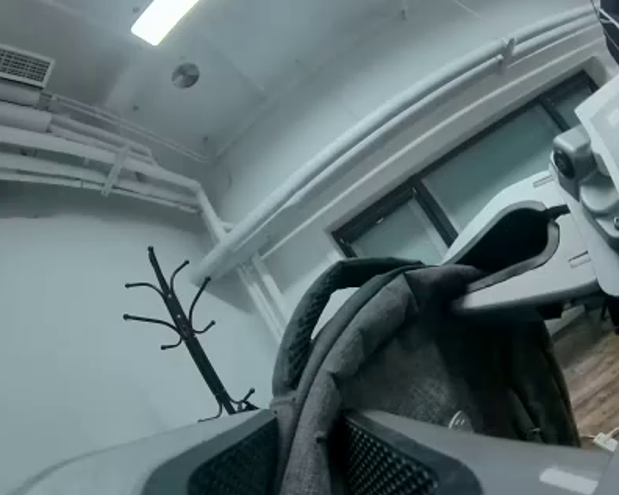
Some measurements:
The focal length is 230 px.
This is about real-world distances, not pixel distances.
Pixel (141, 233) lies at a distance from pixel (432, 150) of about 8.4 feet.
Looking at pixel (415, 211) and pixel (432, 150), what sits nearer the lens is pixel (432, 150).
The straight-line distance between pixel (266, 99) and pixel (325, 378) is 9.2 feet.
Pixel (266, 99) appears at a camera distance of 7.6 feet.
